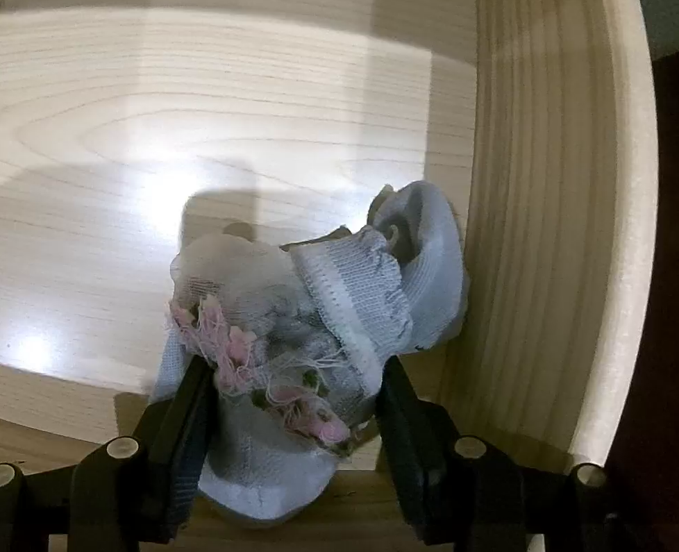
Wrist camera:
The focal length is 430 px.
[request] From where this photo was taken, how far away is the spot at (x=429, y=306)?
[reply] around 0.121 m
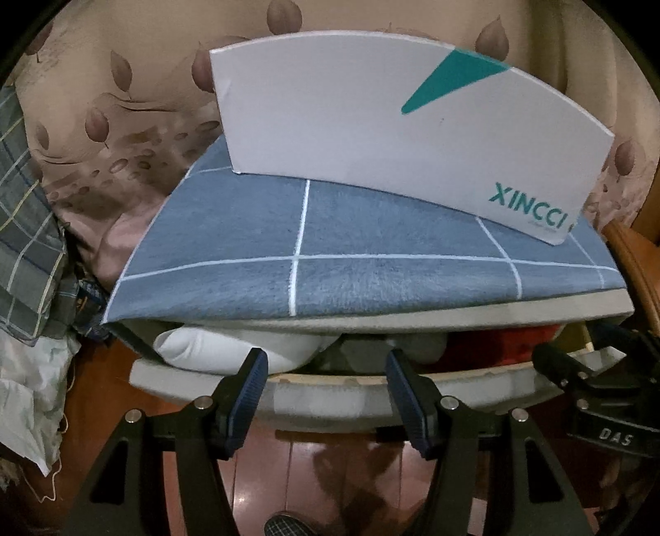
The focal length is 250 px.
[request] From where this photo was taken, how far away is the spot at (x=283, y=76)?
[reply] around 0.127 m
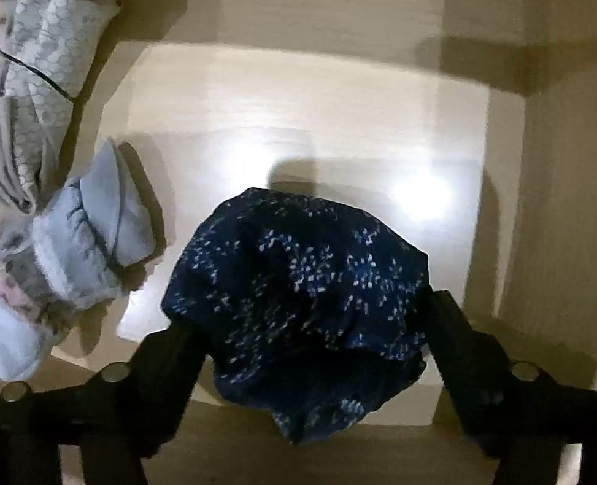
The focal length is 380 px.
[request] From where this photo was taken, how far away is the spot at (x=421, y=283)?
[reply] around 0.112 m
